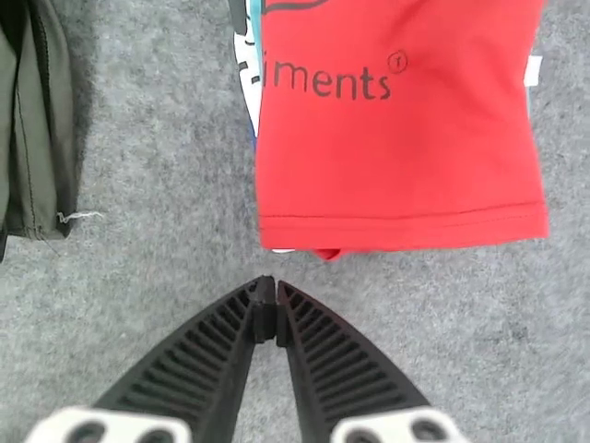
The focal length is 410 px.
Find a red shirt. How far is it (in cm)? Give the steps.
Location: (396, 138)
Edges: (254, 130), (530, 125)
Size in the image = sqrt((530 - 254)^2 + (130 - 125)^2) = 276 px
Physical size ≈ 13.8 cm
Depth = focal length * physical size / size in the image = 410 * 13.8 / 276 = 20.5 cm
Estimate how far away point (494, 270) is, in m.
0.306
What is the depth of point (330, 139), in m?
0.206
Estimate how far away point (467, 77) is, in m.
0.206
